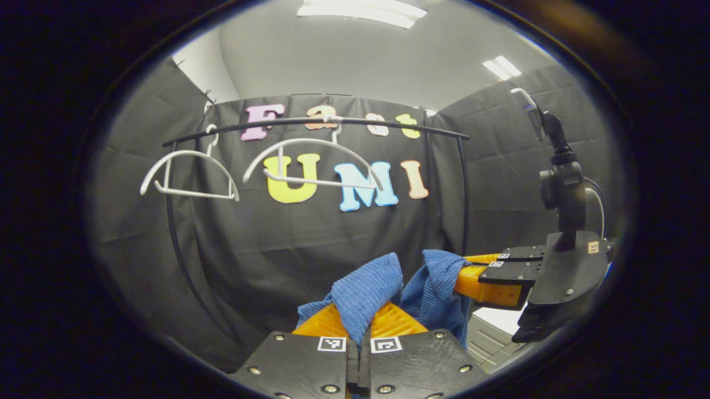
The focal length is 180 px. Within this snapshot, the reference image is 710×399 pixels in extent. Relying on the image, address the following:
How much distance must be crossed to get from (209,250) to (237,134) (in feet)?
2.665

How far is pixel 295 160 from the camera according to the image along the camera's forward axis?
941 millimetres

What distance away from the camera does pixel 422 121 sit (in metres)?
1.231

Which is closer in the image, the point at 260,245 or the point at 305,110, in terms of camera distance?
the point at 260,245

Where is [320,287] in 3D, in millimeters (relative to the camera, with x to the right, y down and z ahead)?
(-159, 456, 733)

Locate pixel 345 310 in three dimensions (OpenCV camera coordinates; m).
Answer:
(-0.006, 0.076, 0.092)

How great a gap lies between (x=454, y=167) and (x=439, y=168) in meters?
0.155

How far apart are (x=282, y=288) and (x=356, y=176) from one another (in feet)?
2.540

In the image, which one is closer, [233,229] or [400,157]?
[233,229]

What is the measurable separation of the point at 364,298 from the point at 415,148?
117.5 cm

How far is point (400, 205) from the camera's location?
3.124 feet

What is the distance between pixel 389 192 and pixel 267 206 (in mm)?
658

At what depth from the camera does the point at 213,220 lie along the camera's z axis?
0.738 m

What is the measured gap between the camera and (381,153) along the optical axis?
1043mm

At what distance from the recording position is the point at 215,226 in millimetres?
734

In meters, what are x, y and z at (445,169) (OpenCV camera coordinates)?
(0.606, -0.248, 1.064)

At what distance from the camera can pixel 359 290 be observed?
0.107 meters

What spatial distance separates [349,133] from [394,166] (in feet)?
1.245

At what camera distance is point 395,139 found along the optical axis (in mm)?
1095

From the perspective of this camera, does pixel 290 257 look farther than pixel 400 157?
No

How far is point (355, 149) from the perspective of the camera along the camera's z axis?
102.5 cm
